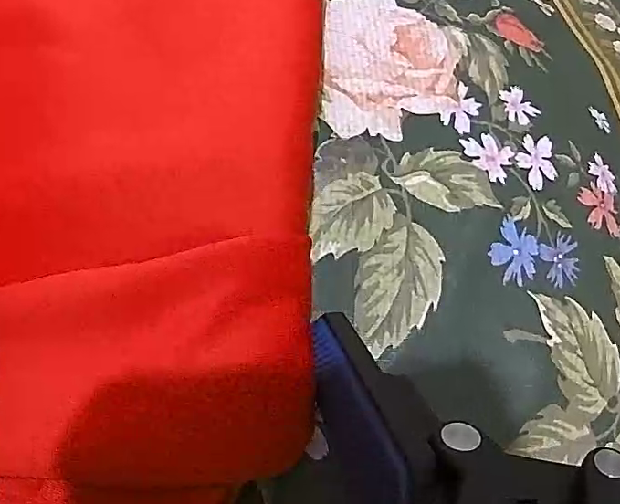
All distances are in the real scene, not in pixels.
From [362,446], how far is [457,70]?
4.47 inches

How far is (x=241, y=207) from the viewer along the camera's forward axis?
121mm

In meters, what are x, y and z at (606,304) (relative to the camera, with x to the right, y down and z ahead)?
(0.081, 0.016, 0.135)

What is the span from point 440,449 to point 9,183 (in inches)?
4.07

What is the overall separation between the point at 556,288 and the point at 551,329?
0.035ft

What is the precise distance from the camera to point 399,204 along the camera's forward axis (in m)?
0.140

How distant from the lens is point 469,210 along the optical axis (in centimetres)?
14.1

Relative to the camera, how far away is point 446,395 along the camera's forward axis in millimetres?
124

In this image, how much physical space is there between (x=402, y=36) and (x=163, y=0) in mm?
72

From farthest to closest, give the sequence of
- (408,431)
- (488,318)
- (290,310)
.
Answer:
1. (488,318)
2. (290,310)
3. (408,431)

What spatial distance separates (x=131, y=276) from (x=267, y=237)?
2.8cm

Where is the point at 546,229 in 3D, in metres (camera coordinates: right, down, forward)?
(0.064, -0.004, 0.141)

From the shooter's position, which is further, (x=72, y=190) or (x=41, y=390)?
(x=72, y=190)

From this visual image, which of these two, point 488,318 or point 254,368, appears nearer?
point 254,368

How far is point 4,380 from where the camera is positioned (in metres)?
0.093

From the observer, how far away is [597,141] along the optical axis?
161mm

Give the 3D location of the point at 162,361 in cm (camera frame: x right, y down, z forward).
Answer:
(-2.6, 2.0, 9.9)

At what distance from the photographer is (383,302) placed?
13.1 cm

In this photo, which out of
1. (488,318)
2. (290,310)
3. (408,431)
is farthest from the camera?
(488,318)

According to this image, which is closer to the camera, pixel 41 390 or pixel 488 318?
pixel 41 390

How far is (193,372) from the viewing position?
3.91 inches

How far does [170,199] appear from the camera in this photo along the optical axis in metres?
0.117
